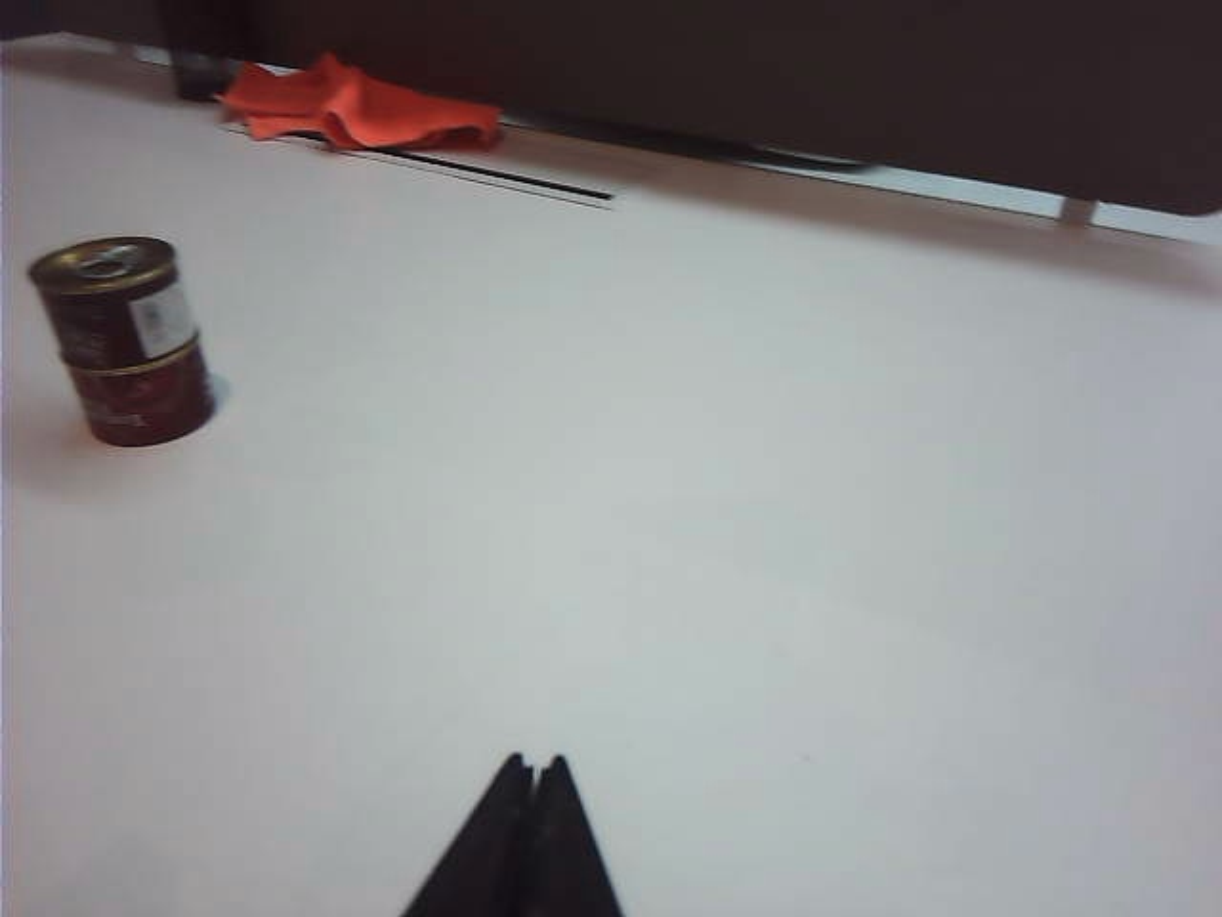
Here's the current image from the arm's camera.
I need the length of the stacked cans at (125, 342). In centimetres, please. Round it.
9
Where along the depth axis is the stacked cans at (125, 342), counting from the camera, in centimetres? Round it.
35
